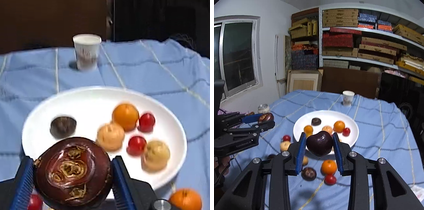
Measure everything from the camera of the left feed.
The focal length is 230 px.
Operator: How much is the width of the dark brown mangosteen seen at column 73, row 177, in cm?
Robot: 3.8cm.
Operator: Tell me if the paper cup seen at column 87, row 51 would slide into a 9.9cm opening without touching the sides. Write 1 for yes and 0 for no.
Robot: 1
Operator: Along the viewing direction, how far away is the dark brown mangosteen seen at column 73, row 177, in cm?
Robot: 10.4cm.
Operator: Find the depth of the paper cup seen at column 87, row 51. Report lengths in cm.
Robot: 56.4cm.
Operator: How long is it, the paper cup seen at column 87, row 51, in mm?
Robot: 94mm.
